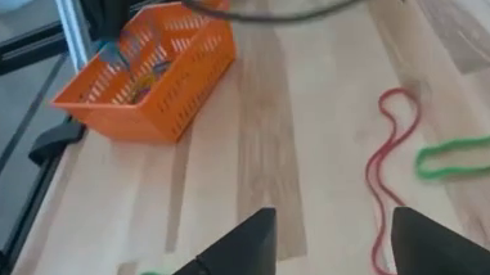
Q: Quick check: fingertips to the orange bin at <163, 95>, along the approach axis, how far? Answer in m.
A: 0.230 metres
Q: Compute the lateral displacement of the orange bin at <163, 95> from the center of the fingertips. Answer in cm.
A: Left: 11.6 centimetres
